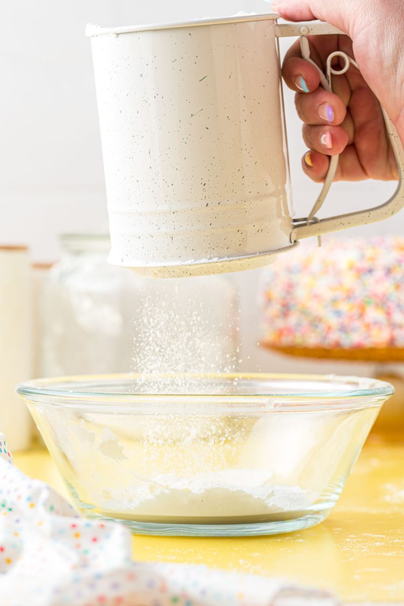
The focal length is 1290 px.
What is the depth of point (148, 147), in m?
0.675
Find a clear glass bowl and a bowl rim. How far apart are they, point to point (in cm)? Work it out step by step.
Clear glass bowl: at (205, 446), depth ≈ 72.5 cm
Bowl rim: at (127, 397), depth ≈ 71.9 cm
Gap across the image ≈ 5.2 cm
Depth gap = 72.5 − 71.9 = 0.6 cm
Straight-line distance = √(gap across the image² + depth gap²) = √(5.2² + 0.6²) = 5.2 cm
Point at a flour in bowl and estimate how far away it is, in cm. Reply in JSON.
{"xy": [210, 497], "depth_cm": 71.0}
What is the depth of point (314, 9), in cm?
72.6
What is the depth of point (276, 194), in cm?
69.5
